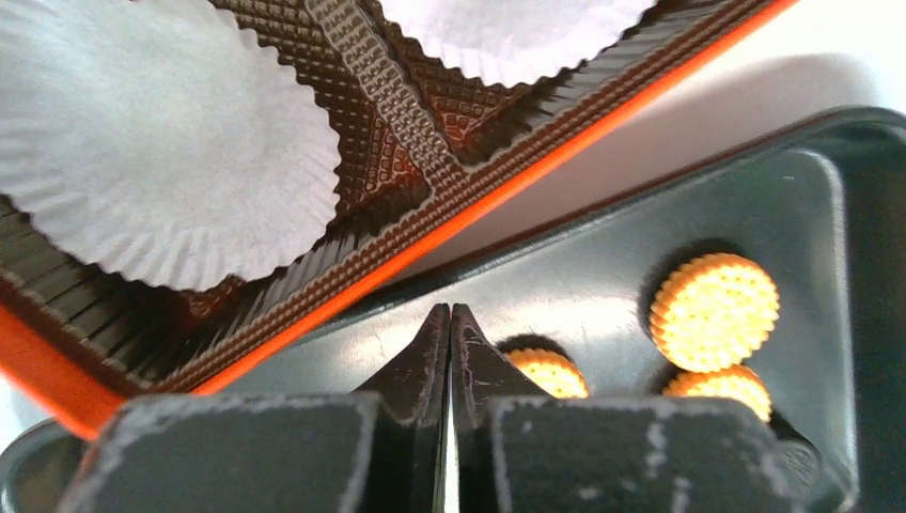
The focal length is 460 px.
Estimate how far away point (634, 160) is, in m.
0.161
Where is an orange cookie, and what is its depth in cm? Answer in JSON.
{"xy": [715, 307], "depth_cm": 17.3}
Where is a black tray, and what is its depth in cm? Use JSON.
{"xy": [791, 202], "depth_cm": 17.2}
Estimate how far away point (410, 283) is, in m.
0.166
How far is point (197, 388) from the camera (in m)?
0.120
